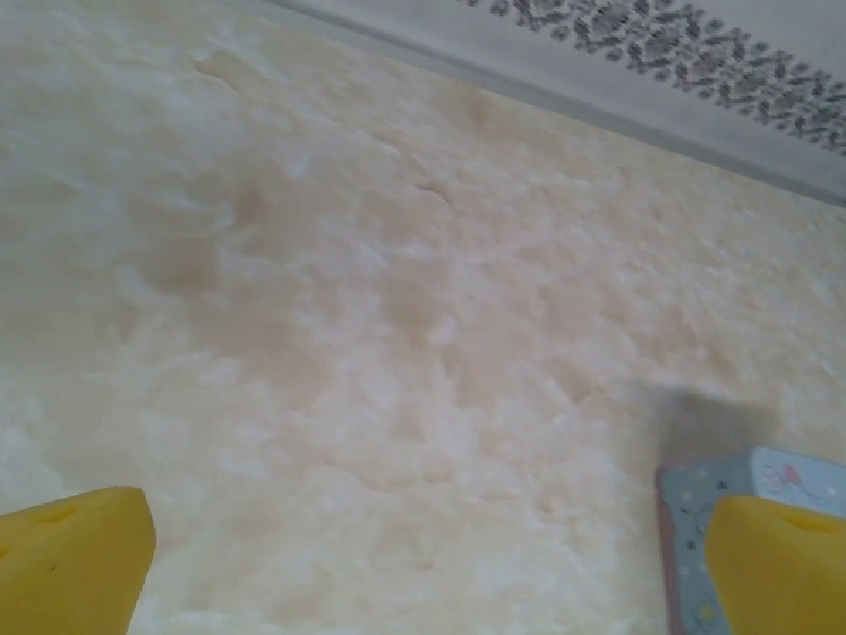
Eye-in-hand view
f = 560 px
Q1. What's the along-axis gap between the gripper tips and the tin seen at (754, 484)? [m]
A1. 0.173

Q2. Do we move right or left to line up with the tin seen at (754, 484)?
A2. right

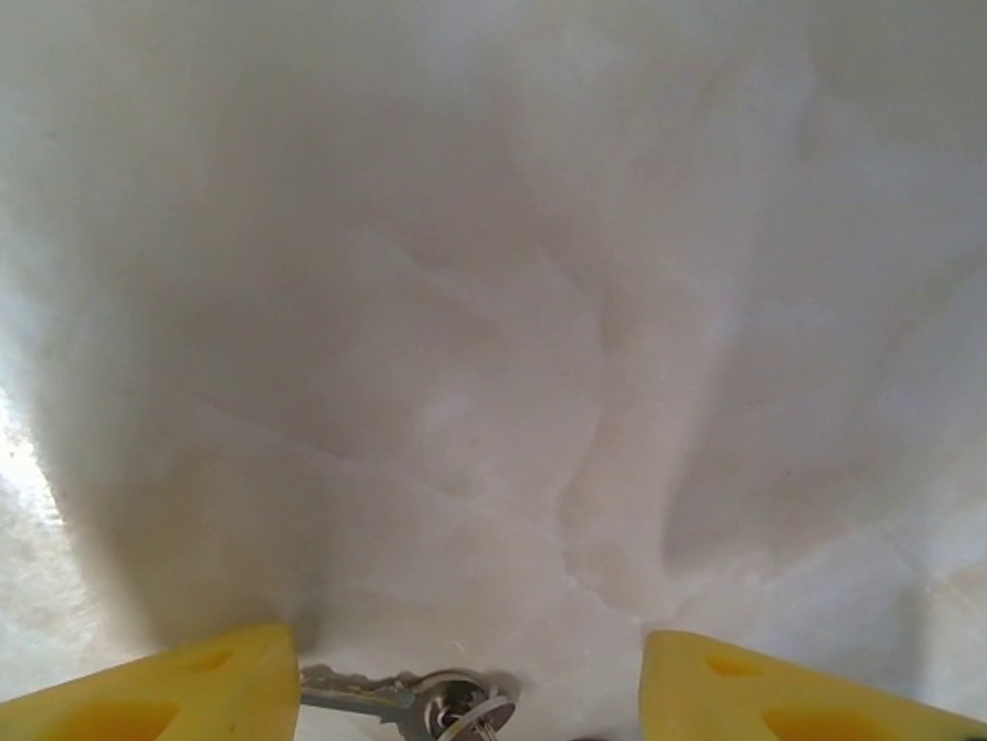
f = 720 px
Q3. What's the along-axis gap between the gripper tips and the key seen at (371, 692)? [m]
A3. 0.007

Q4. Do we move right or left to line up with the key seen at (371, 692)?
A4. left

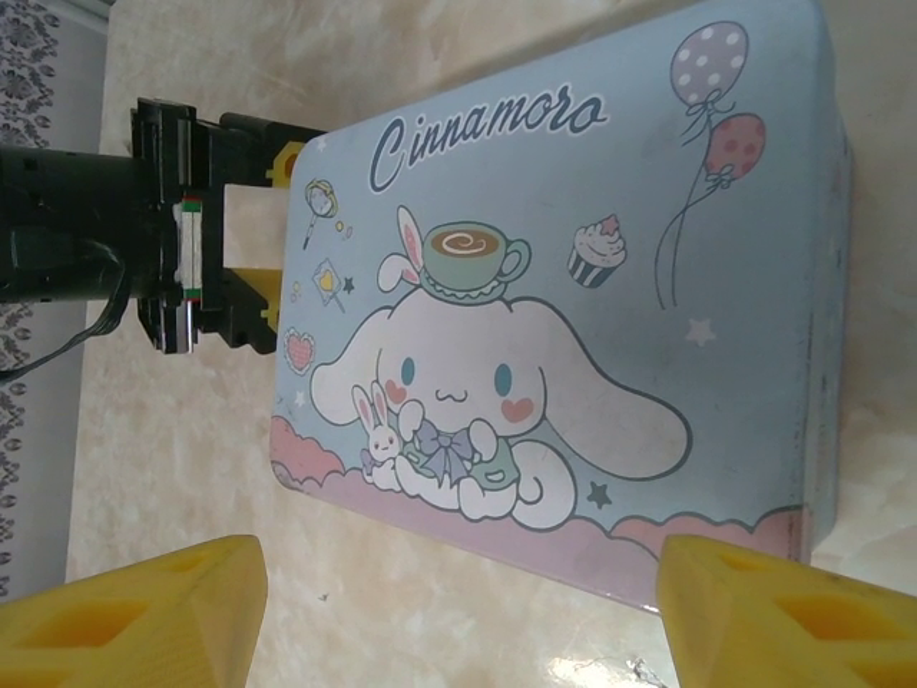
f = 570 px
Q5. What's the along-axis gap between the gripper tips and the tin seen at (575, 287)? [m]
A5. 0.057

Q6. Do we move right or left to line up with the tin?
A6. right

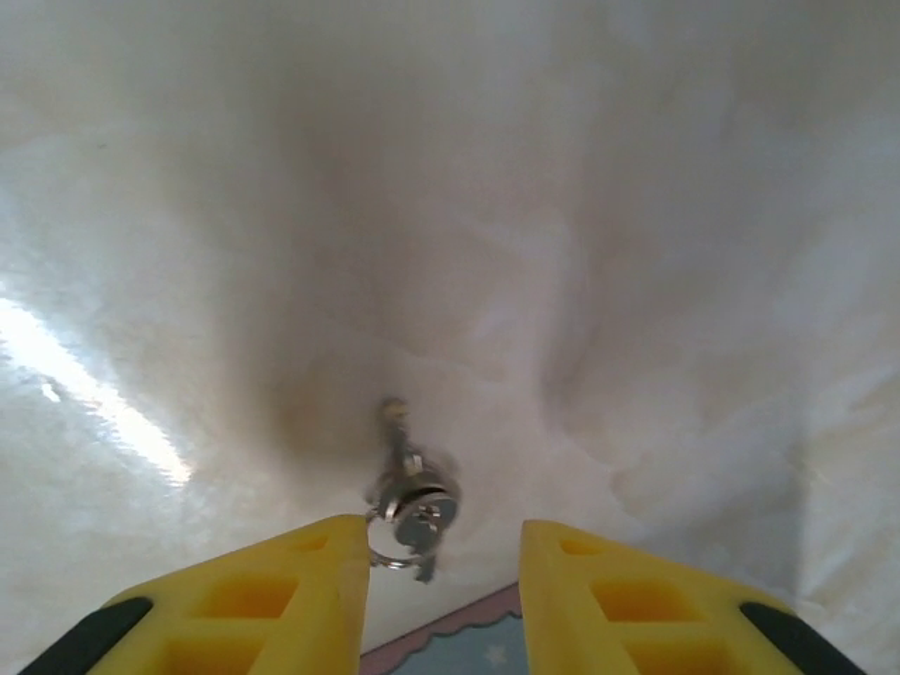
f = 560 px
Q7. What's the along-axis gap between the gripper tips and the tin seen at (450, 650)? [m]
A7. 0.016

